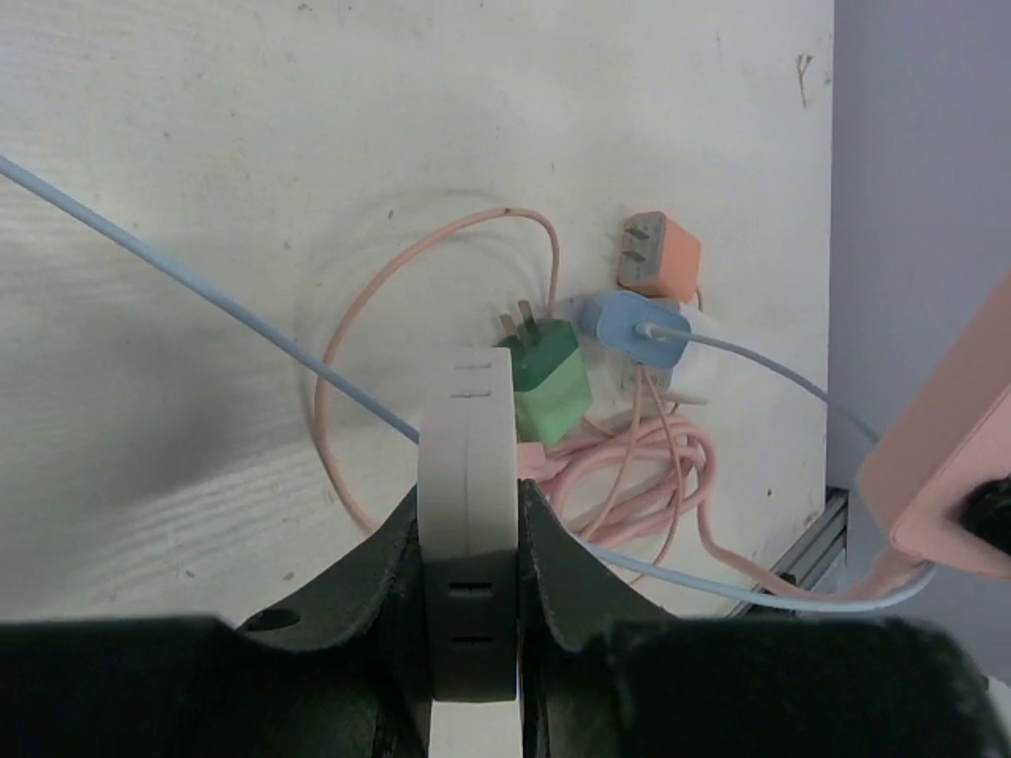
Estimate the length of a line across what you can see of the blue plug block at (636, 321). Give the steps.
True size ≈ 3.0 cm
Endpoints: (626, 353), (644, 298)
Size in pixels = √((644 − 626)² + (353 − 298)²) = 58 px
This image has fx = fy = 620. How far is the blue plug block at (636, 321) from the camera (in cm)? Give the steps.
Depth = focal length × true size / size in pixels = 620 × 3.0 / 58 = 32.1 cm
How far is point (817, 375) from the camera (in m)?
0.631
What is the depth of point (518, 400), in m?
0.255
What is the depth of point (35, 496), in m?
0.154
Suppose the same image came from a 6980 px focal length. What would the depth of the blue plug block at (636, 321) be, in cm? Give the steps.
Depth = focal length × true size / size in pixels = 6980 × 3.0 / 58 = 361.0 cm
